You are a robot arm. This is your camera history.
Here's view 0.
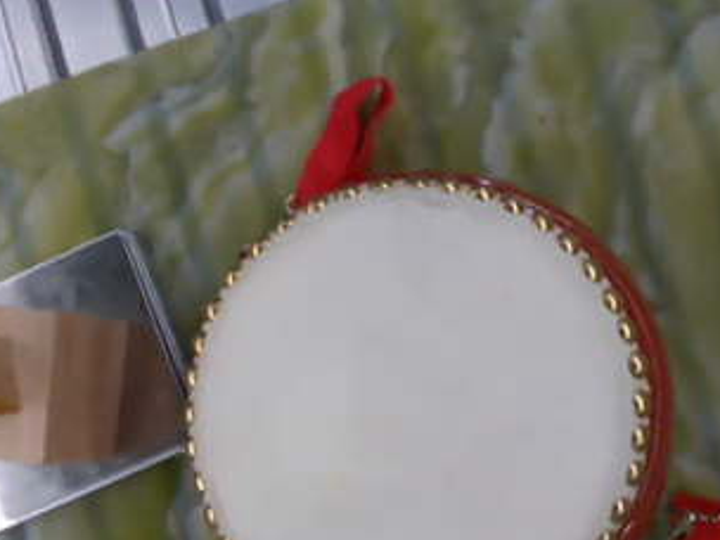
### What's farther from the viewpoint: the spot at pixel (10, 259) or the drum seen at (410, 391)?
The spot at pixel (10, 259).

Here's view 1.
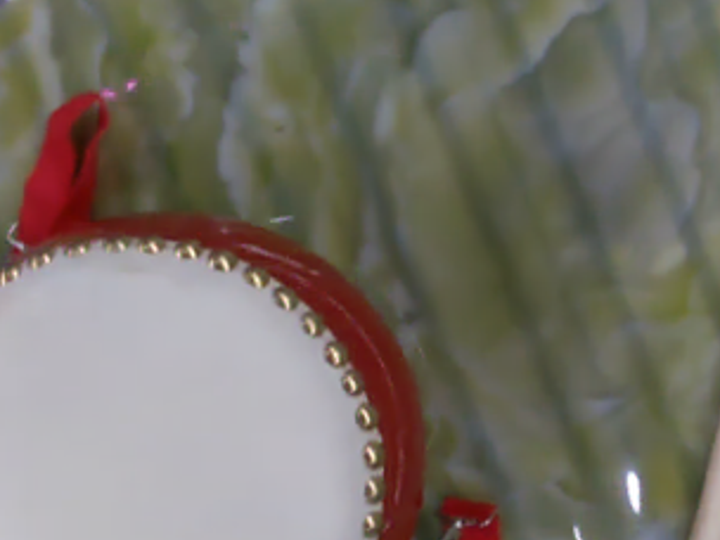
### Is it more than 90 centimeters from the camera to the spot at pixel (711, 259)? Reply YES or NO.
NO.

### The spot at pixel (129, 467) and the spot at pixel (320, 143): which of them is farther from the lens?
The spot at pixel (320, 143).

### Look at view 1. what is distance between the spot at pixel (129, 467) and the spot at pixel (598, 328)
Approx. 20.3 centimeters.

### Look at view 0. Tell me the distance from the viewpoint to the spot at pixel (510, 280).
Approx. 36.4 centimeters.

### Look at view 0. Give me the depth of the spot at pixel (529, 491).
Approx. 35.5 centimeters.

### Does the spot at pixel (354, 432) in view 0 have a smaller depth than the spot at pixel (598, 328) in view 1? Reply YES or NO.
YES.

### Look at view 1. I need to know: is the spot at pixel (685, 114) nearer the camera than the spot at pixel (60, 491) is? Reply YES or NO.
NO.

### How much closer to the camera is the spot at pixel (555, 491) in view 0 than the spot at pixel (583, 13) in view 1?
10.0 centimeters.

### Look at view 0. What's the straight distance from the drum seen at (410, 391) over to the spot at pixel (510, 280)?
Approx. 5.1 centimeters.

